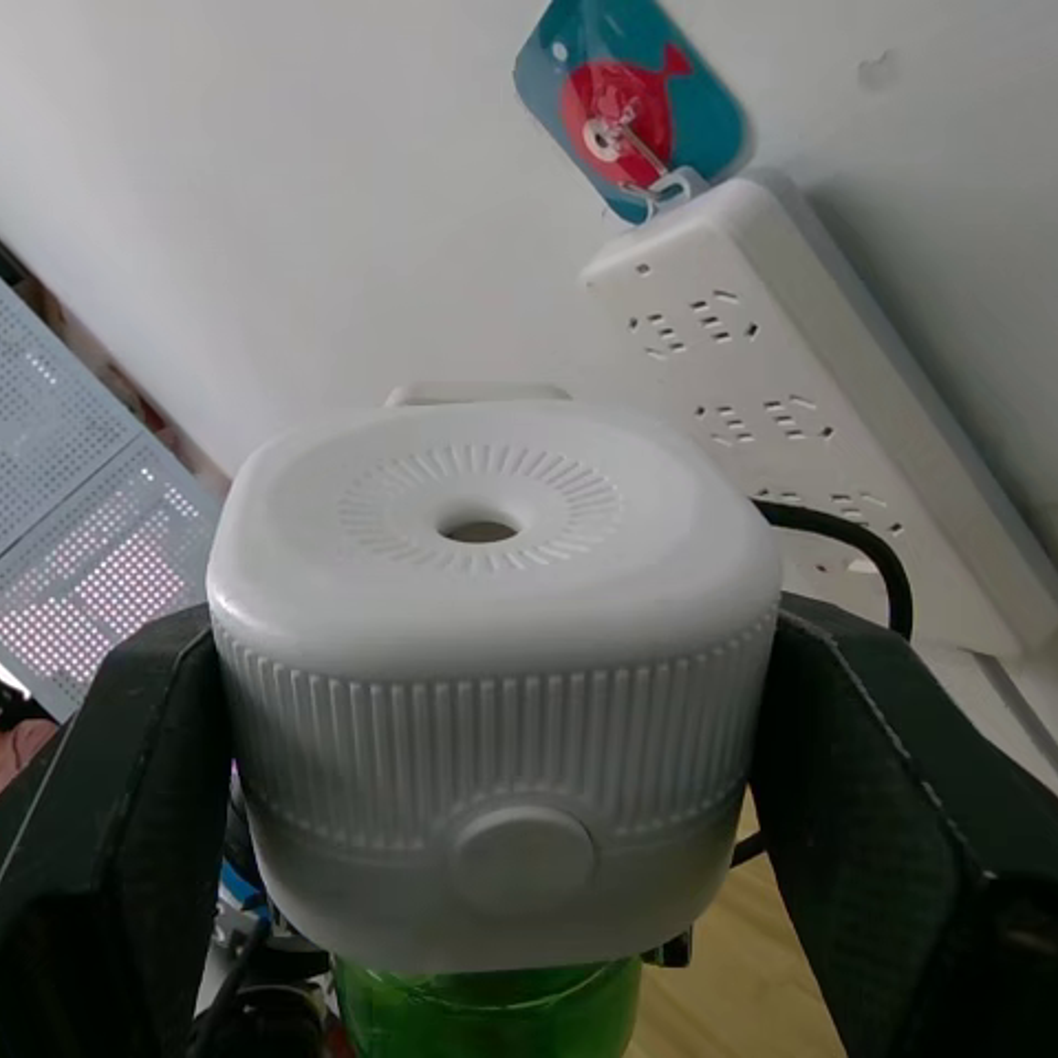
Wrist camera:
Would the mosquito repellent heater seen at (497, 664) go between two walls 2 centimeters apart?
nope

